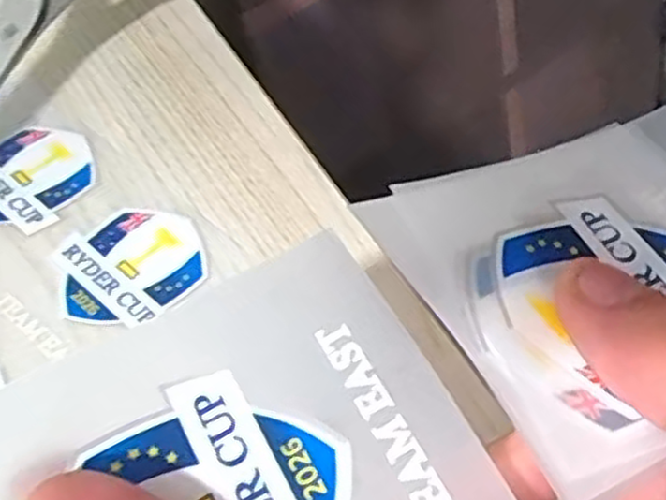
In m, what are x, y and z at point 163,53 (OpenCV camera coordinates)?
(-0.064, -0.075, 0.292)

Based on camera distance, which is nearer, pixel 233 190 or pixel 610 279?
pixel 610 279

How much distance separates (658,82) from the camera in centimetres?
106.7

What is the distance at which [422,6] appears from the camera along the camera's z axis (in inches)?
29.70

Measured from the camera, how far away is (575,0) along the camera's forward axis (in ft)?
2.813

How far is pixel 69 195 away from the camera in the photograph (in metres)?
0.254

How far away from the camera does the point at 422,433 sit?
12.3cm

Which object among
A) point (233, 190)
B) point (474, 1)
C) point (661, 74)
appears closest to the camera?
point (233, 190)

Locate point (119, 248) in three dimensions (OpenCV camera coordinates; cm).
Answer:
(-6.6, -0.1, 24.0)

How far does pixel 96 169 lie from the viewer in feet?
0.854

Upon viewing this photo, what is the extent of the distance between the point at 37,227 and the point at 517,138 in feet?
2.381

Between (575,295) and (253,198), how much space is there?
0.148m

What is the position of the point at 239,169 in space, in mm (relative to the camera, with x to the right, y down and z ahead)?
(-31, -27, 259)

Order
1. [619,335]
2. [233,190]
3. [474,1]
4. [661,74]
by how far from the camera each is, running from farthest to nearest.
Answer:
1. [661,74]
2. [474,1]
3. [233,190]
4. [619,335]

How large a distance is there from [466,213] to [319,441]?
5.1cm

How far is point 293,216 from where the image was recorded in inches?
9.66

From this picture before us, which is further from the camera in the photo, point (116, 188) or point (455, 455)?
point (116, 188)

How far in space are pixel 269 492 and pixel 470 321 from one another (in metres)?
0.042

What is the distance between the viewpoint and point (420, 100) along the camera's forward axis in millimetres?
805

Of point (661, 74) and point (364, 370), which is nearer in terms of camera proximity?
point (364, 370)

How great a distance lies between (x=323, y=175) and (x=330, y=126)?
0.518 meters

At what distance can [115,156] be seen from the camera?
264 millimetres

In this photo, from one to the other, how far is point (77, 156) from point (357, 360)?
168 mm
